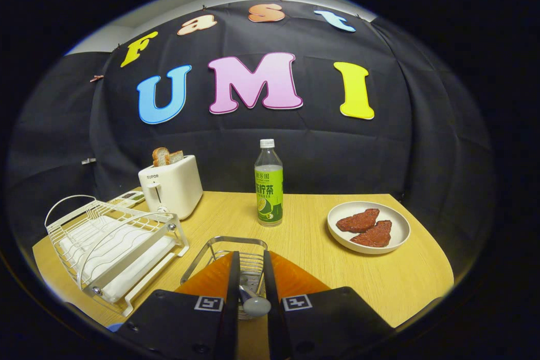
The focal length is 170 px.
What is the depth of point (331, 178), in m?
0.59
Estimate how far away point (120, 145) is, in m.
0.69
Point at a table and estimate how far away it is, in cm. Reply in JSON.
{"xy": [359, 276], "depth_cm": 18.9}
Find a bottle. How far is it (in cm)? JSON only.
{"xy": [268, 182], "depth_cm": 33.1}
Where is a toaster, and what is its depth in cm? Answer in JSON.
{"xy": [172, 187], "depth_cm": 36.8}
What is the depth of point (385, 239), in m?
0.23
